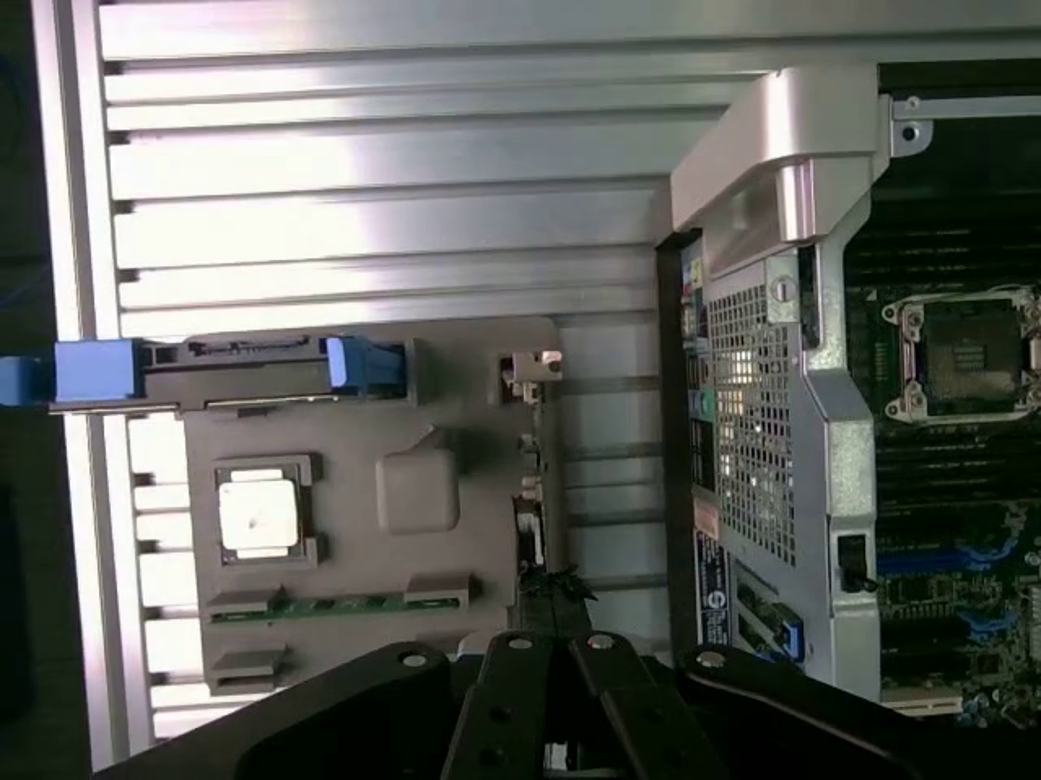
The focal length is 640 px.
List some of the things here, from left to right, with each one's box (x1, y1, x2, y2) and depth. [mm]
- blue and black bracket: [0, 335, 408, 413], 221 mm
- green RAM module: [211, 593, 460, 622], 357 mm
- silver computer case: [669, 65, 893, 699], 232 mm
- blue and black bracket: [737, 580, 807, 665], 257 mm
- green computer motherboard: [846, 202, 1041, 728], 365 mm

